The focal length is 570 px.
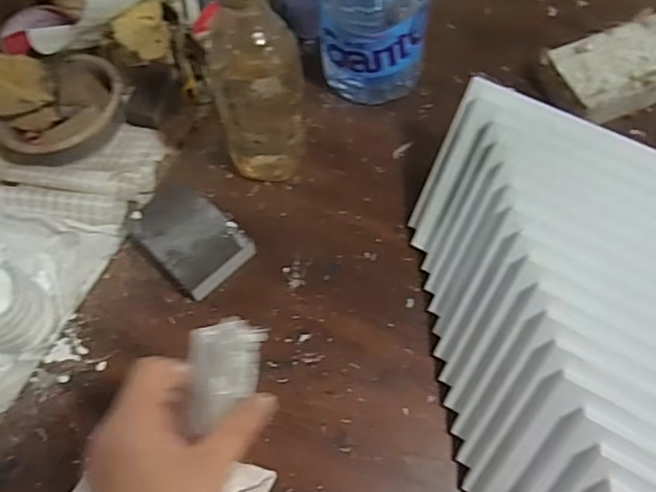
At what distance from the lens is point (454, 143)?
19.03 inches

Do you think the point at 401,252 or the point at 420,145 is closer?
the point at 401,252

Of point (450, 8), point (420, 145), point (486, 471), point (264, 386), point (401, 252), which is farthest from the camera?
point (450, 8)

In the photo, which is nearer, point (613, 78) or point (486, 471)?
point (486, 471)

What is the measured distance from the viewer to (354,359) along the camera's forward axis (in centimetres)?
47.2

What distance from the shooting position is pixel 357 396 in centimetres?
45.8

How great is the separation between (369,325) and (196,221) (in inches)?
7.08

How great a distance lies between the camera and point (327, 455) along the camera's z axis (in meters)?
0.437

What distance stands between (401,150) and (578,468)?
1.099 ft

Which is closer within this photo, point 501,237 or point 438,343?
point 501,237

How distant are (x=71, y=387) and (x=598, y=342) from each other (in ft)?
1.341

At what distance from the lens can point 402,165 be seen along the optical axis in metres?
0.563

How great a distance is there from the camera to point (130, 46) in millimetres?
594

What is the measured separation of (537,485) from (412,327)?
15.8cm

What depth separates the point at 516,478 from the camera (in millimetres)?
389

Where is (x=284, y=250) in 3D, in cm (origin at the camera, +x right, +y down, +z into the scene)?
(-4.0, 0.5, 52.0)

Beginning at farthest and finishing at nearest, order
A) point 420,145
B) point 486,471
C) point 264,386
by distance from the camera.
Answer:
point 420,145, point 264,386, point 486,471

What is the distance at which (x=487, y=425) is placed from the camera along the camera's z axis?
16.26 inches

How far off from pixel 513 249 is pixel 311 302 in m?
0.179

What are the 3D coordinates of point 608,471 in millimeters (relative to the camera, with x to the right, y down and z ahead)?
(169, 136, 335)

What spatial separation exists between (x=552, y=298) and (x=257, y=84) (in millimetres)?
269

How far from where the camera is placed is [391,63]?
0.547m

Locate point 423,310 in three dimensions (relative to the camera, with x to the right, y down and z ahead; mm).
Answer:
(83, 57, 490)
